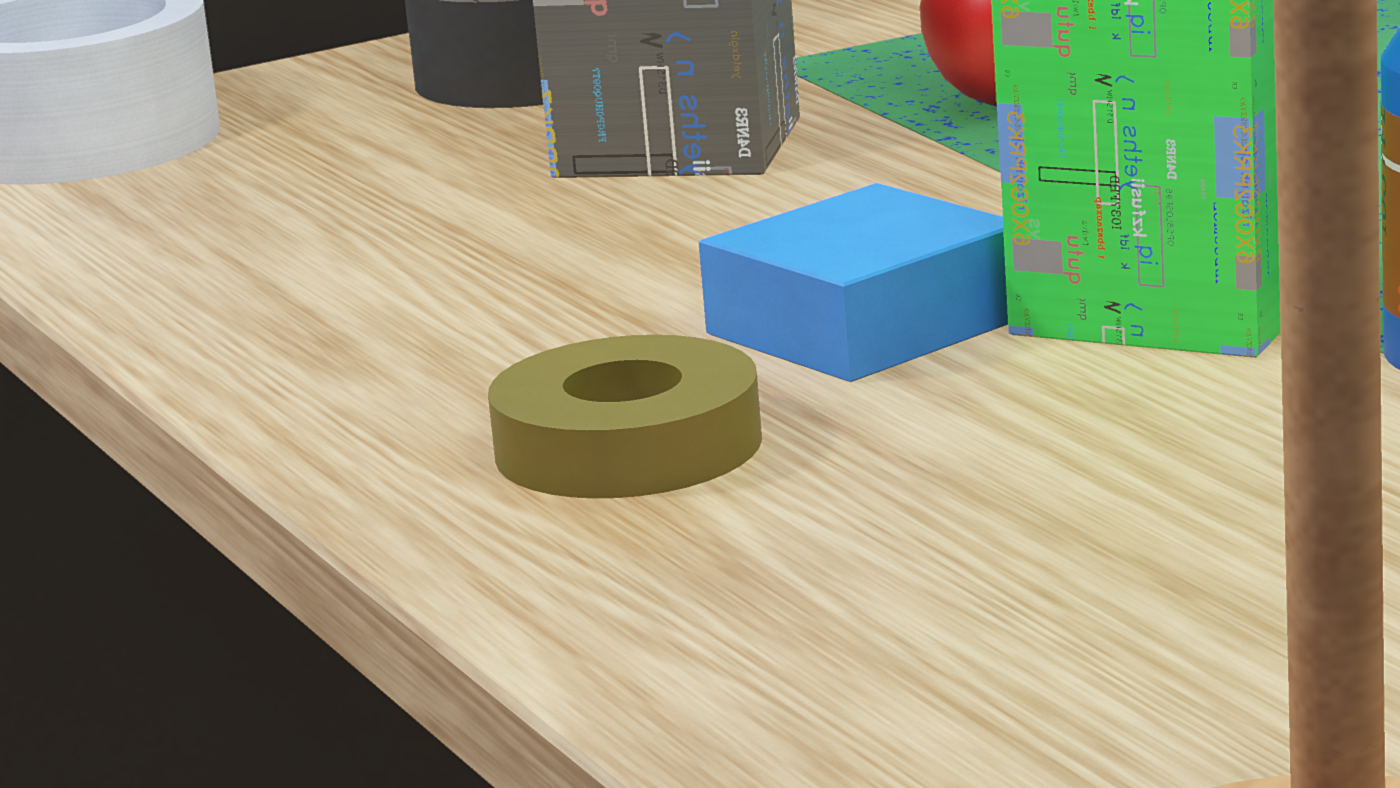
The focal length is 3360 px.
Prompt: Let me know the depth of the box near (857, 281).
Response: 36.5 inches from the camera.

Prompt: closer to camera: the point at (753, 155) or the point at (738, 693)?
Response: That's the point at (738, 693).

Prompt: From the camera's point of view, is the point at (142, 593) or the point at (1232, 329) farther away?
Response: The point at (142, 593) is the more distant one.

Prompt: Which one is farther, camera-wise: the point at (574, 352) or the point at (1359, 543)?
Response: The point at (574, 352), it's more distant.

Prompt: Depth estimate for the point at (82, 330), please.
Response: Close to 40.6 inches.

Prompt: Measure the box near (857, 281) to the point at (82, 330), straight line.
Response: Around 10.1 inches, point to point.

